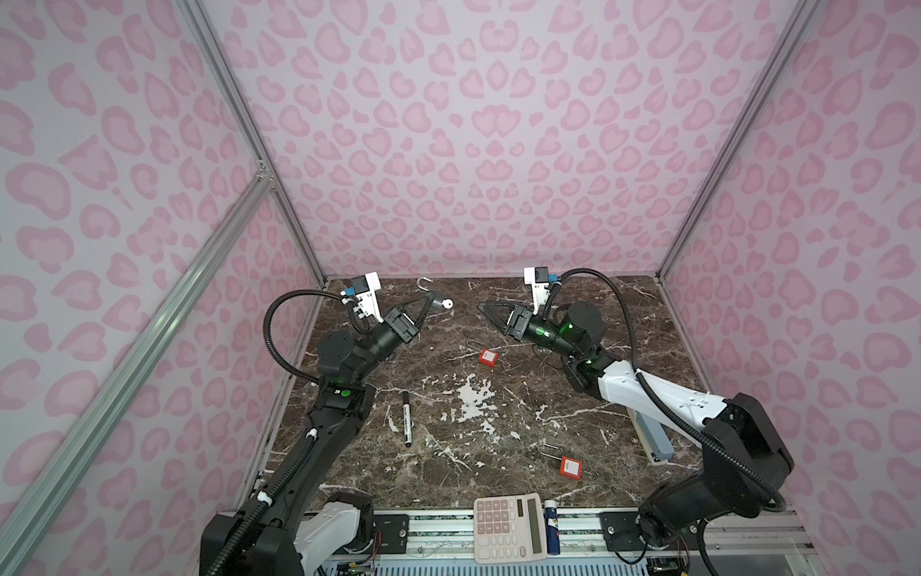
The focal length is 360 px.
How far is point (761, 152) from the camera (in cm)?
85.1
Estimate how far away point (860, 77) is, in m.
0.64
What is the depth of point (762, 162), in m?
0.85
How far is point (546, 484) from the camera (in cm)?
81.1
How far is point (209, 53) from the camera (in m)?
0.74
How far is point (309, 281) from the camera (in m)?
1.22
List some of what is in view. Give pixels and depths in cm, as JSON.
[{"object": "blue white glue stick", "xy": [552, 534], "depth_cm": 72.6}, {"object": "aluminium front rail", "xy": [438, 535], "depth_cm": 76.2}, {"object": "pink white calculator", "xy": [506, 530], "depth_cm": 73.7}]
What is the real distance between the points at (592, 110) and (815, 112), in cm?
43.4
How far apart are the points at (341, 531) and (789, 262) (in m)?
1.04
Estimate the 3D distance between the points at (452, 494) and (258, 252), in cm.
77.7
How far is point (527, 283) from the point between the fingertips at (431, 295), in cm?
18.4
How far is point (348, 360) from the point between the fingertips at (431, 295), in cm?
20.2
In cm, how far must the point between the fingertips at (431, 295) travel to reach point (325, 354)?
21.9
